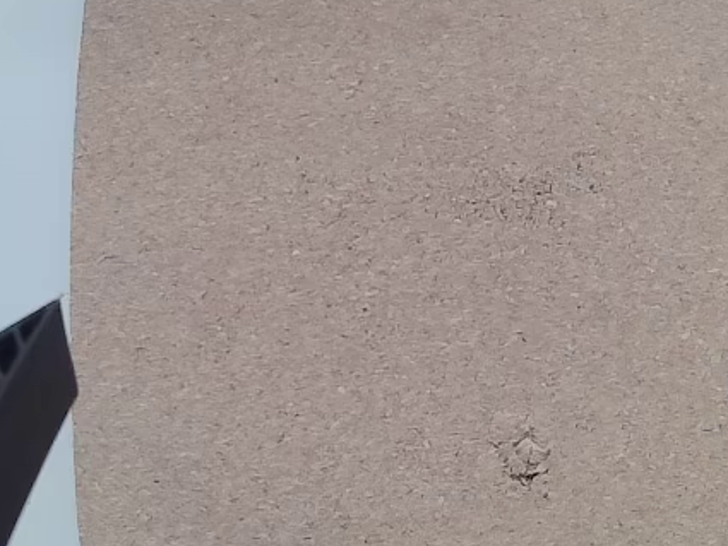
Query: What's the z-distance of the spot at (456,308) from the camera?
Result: It's roughly 9.7 inches from the lens.
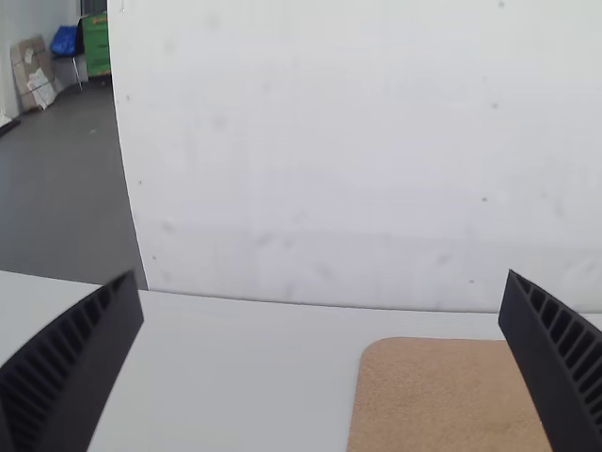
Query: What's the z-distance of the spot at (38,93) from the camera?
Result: It's roughly 140.2 inches from the lens.
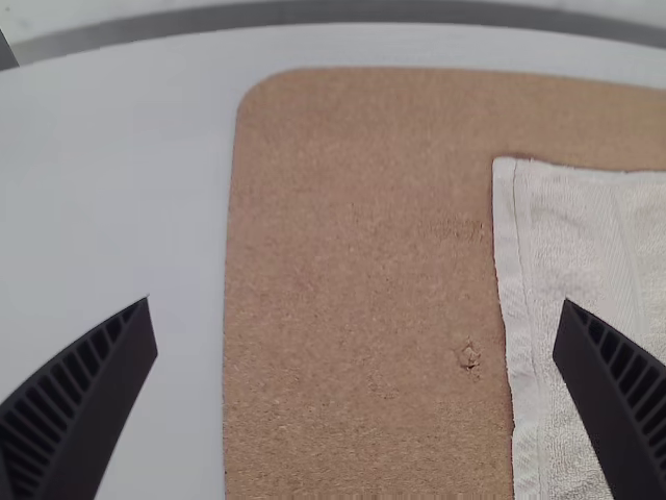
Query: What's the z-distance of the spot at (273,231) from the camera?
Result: It's roughly 11.8 inches from the lens.
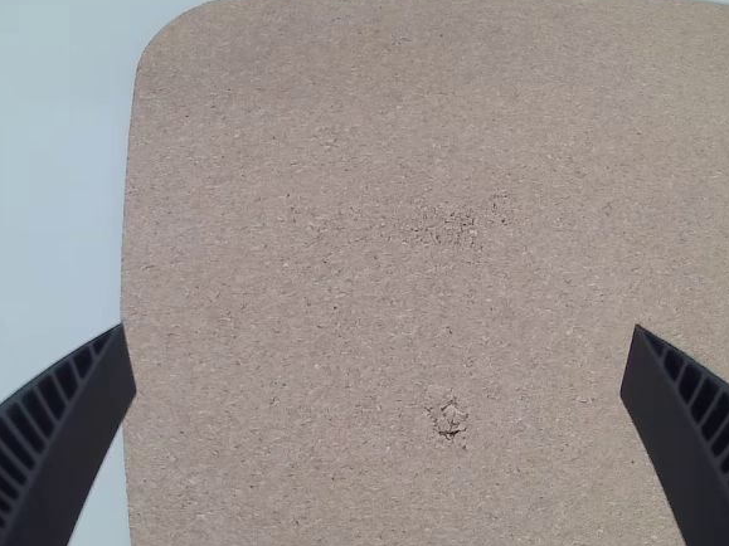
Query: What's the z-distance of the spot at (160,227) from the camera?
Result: It's roughly 10.2 inches from the lens.
